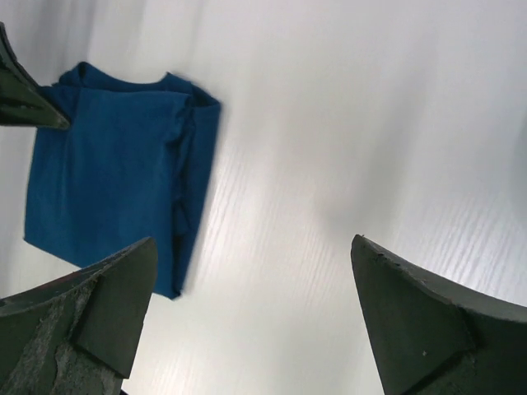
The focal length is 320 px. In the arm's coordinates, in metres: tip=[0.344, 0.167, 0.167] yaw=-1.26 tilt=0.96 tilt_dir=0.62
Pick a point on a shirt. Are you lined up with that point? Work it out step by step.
Shirt: pixel (108, 182)
Going straight down, the gripper lands at: (325, 226)
Offset right in the picture ≈ -0.248 m
Offset up in the picture ≈ 0.044 m
Picture right, in the arm's axes = (cos(yaw), sin(yaw)) = (cos(-1.26), sin(-1.26)) = (0.306, -0.952)
Picture up, in the arm's axes = (-sin(yaw), cos(yaw)) = (0.952, 0.306)
Move = offset right * picture right + offset up * picture up = -0.248 * (0.306, -0.952) + 0.044 * (0.952, 0.306) = (-0.034, 0.250) m
Goal = tip + move = (0.344, 0.167) + (-0.034, 0.250) = (0.310, 0.417) m
Distance to move = sqrt((-0.034)^2 + 0.250^2) = 0.252 m
Lined up (within 0.02 m)? 0.252 >= 0.02, so no
